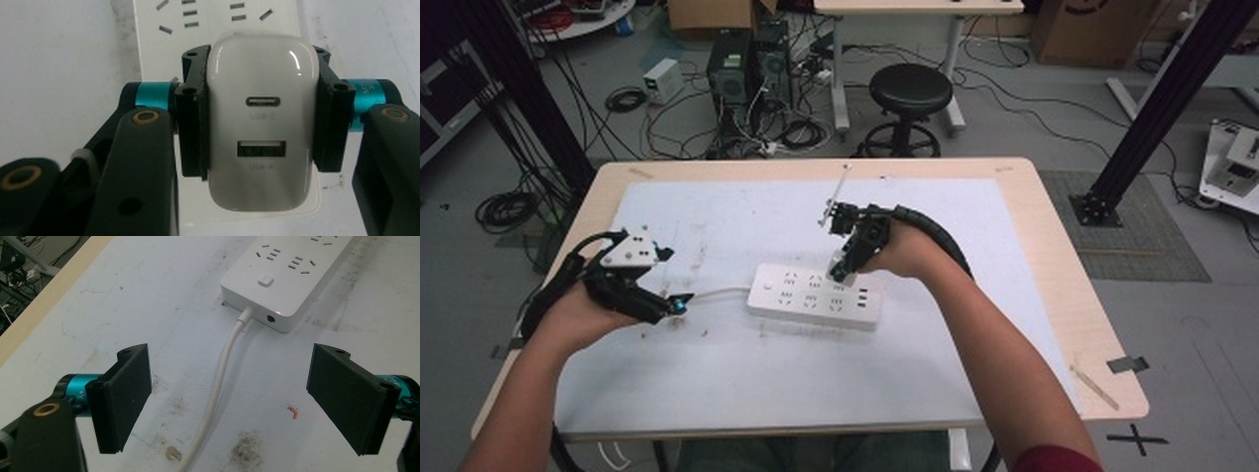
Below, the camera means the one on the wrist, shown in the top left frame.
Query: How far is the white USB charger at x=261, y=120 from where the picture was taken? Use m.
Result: ~0.094 m
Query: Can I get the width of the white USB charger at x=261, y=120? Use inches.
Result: ~1.3 in
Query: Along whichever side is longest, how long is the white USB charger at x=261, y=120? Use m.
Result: ~0.058 m
